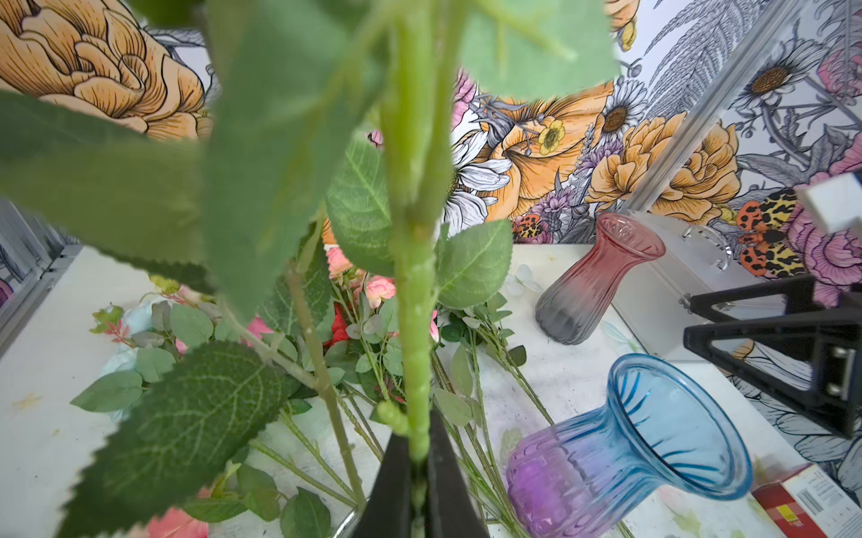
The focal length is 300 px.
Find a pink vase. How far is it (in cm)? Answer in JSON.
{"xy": [573, 303], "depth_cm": 51.3}
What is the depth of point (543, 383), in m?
0.488
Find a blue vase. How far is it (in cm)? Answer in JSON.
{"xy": [585, 469], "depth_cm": 26.8}
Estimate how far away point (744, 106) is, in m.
0.612
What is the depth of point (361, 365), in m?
0.361
